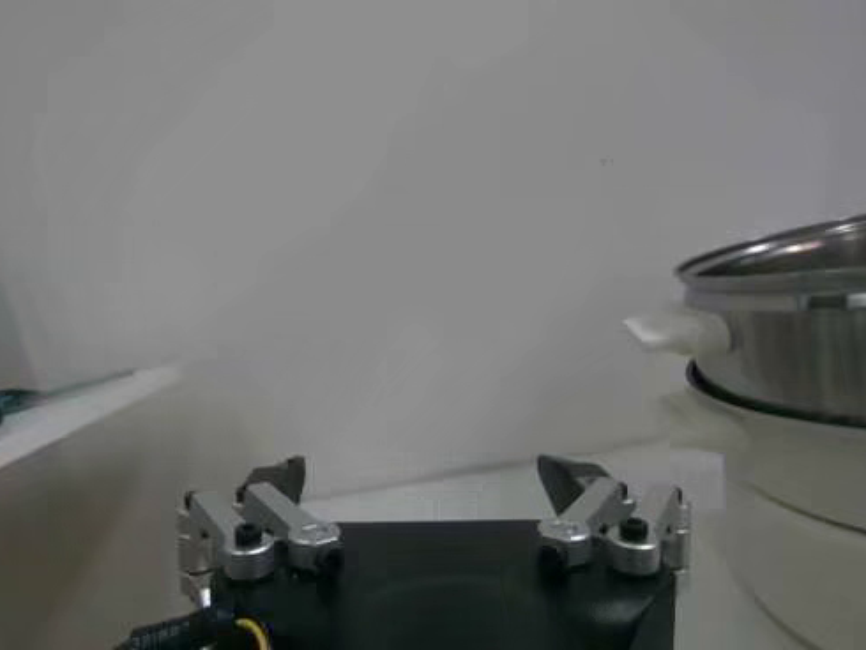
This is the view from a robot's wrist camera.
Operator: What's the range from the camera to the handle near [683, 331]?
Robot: around 33.5 cm
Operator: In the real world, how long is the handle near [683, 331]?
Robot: around 5.5 cm
